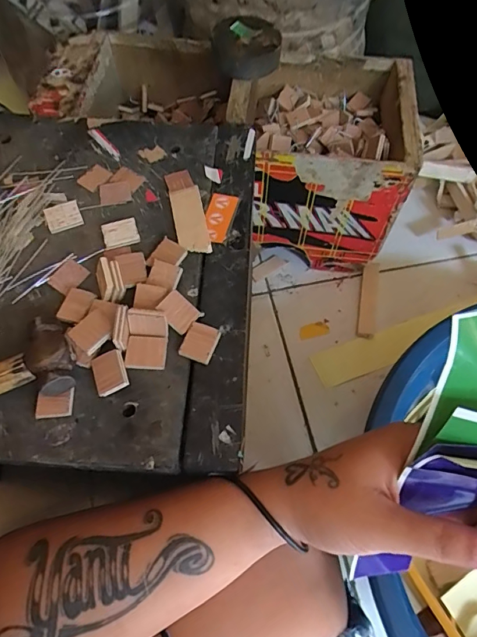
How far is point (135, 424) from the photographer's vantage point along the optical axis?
0.256 m

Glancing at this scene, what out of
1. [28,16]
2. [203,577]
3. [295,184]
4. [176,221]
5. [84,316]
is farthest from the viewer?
[28,16]

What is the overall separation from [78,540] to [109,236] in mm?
197

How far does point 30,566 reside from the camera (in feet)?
0.780

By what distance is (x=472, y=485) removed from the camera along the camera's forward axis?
0.672 ft

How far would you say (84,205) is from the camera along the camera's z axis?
1.070 feet

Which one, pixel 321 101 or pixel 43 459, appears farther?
pixel 321 101

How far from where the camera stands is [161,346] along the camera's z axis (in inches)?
10.72

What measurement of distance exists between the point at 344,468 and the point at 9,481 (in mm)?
369

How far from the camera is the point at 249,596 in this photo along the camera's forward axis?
0.265 m

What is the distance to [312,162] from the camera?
1.328 ft

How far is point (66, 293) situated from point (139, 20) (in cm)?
43.2

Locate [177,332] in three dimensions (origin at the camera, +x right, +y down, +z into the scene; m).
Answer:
(-0.040, 0.009, 0.278)

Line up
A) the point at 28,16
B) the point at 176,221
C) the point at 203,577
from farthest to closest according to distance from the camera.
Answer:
the point at 28,16, the point at 176,221, the point at 203,577

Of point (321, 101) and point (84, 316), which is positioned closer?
point (84, 316)

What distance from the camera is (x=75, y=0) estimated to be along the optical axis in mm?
496

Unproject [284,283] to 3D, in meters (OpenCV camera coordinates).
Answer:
(0.058, -0.044, 0.542)

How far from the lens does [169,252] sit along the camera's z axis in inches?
11.93

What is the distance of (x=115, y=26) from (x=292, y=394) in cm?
48.9

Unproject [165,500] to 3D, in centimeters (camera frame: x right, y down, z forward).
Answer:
(-4.3, 10.7, 25.3)

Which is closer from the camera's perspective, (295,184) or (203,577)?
(203,577)

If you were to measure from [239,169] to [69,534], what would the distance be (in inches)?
11.08

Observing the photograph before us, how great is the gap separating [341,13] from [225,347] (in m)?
0.428
